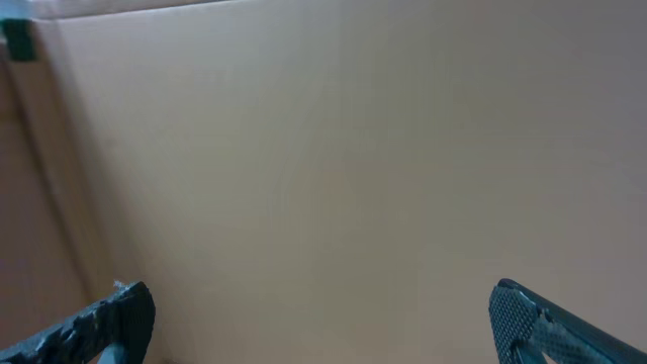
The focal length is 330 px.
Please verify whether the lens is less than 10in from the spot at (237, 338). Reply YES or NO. NO.
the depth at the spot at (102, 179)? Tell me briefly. The depth of the spot at (102, 179) is 25.6in.
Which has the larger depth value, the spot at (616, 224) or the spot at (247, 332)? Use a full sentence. Out of the spot at (616, 224) and the spot at (247, 332), the one further from the camera is the spot at (247, 332).
